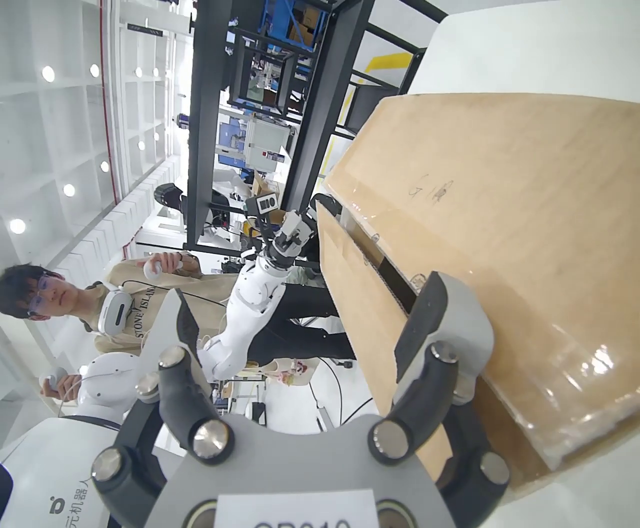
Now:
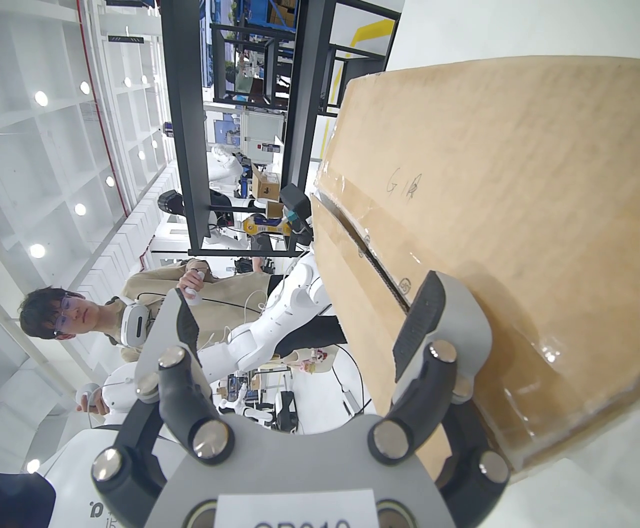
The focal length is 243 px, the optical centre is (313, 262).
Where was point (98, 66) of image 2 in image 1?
[111, 52]
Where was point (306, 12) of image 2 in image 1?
[333, 32]
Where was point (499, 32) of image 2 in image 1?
[522, 77]
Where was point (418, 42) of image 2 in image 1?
[441, 76]
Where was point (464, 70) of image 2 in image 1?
[516, 103]
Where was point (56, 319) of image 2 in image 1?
[31, 298]
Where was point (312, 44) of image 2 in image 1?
[336, 62]
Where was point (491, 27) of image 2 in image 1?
[515, 71]
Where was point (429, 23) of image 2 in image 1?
[454, 60]
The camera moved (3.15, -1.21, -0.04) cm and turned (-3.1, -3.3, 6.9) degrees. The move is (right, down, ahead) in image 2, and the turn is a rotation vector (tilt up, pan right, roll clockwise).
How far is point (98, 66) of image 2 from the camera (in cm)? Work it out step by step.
Same point in image 1: (111, 52)
Lens distortion: too large to triangulate
Estimated depth: about 379.5 cm
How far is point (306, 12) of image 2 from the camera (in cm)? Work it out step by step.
Same point in image 1: (333, 32)
Lens distortion: too large to triangulate
Estimated depth: about 71.1 cm
